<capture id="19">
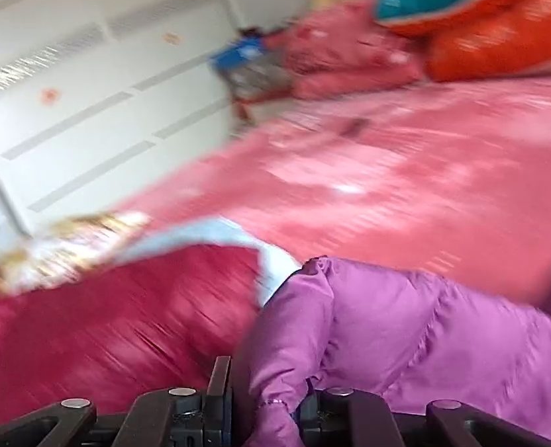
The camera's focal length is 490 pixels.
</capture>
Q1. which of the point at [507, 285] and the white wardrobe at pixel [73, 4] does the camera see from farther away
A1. The white wardrobe at pixel [73, 4].

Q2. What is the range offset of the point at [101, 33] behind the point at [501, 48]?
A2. 1.22 meters.

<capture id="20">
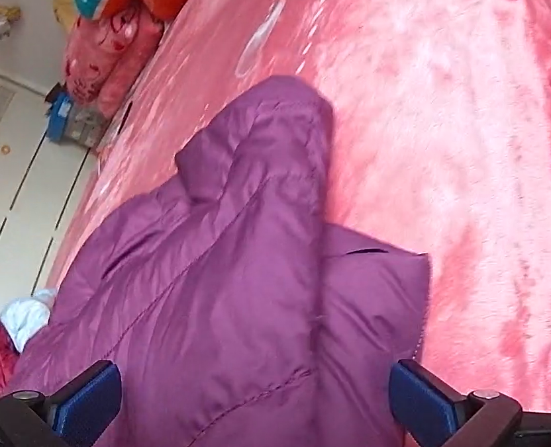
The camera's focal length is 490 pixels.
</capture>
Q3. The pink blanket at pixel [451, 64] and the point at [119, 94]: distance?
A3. 1.75 meters.

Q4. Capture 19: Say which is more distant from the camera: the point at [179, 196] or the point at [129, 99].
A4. The point at [129, 99].

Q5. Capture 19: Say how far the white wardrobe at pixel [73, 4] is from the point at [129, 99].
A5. 0.62 meters.

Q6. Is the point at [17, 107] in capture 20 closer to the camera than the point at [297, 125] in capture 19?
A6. No.

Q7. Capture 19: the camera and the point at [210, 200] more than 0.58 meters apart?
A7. Yes.

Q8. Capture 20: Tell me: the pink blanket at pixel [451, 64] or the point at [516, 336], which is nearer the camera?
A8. The point at [516, 336].

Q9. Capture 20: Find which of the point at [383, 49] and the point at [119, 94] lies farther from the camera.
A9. The point at [119, 94].

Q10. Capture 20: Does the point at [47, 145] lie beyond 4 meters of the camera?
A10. No.

